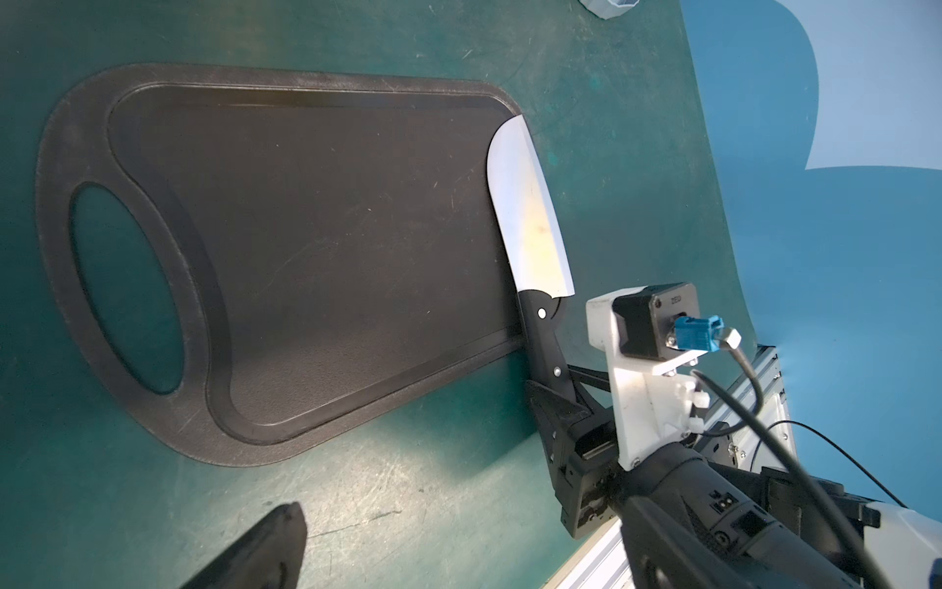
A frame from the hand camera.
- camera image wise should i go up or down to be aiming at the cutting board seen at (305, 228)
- Up
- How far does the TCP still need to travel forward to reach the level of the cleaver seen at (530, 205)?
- 22.6 cm
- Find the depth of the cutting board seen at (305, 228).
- 19.9 cm
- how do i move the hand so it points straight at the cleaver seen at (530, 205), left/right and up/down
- 5.5 cm right, then 3.7 cm up
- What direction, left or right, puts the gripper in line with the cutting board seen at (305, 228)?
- Left
